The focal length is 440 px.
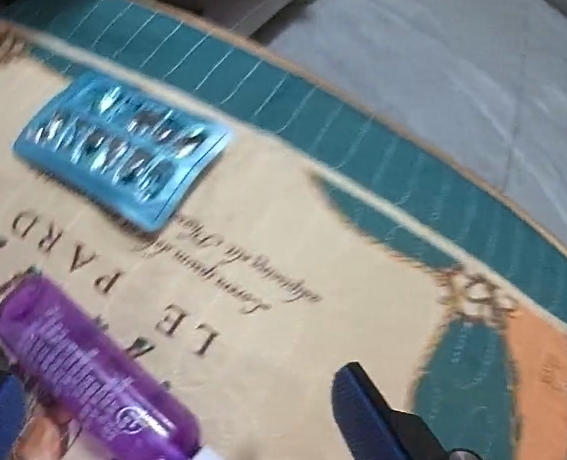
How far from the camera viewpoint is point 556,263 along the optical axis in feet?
0.80

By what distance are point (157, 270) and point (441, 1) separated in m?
0.96

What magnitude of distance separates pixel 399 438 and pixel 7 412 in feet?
0.29

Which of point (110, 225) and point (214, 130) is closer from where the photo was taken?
point (110, 225)

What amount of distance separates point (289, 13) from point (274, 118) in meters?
0.54

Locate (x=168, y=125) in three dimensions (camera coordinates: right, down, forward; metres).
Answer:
(-0.056, -0.053, 0.212)

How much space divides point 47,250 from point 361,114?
0.19 meters

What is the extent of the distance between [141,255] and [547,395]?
22.7 centimetres

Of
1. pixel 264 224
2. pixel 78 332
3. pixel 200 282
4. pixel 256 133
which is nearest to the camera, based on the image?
pixel 78 332

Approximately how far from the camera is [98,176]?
0.19m

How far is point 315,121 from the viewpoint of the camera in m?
0.25

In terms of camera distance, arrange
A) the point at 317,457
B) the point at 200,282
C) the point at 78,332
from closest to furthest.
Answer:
the point at 78,332, the point at 317,457, the point at 200,282

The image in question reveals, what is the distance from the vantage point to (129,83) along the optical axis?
9.11 inches

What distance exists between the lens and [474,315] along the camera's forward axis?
0.700 feet

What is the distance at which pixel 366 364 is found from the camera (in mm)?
190

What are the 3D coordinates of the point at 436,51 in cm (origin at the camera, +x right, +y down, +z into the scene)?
(29.7, -32.6, 74.2)

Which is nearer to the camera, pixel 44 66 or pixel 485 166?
pixel 44 66

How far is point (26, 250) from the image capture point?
17.5 cm

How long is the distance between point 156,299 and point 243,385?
0.172 ft

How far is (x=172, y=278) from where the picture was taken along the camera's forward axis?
0.616 feet

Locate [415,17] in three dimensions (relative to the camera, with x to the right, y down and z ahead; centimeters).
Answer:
(28.4, -41.9, 79.0)

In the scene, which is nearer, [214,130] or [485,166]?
[214,130]

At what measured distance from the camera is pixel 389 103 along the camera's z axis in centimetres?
62.9
